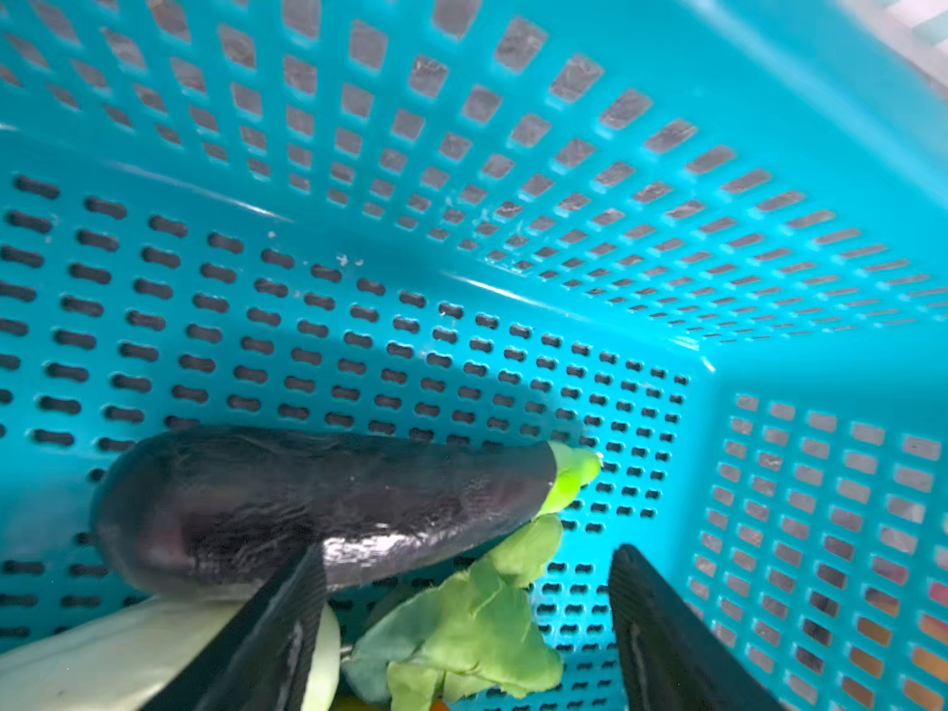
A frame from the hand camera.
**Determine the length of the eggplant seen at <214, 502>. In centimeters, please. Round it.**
12 centimeters

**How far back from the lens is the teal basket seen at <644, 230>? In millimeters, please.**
106 millimeters

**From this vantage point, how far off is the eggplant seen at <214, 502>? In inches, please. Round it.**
4 inches

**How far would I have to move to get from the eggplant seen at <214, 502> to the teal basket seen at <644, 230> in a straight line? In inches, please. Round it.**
5 inches

